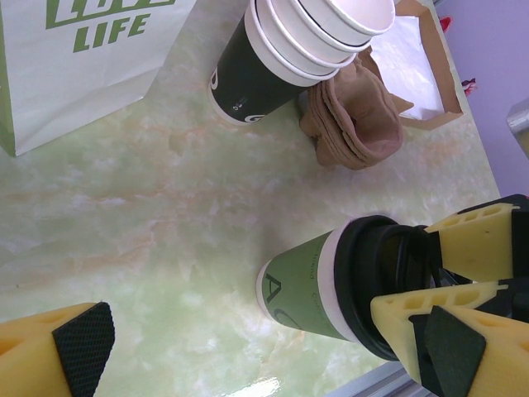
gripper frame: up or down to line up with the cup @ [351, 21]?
Up
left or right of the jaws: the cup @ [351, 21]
Right
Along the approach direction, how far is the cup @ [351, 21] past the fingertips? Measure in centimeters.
15.1 centimeters
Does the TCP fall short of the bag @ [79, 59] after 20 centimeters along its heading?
No
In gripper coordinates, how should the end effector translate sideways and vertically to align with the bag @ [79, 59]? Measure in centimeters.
10.2 centimeters to the left and 5.3 centimeters up
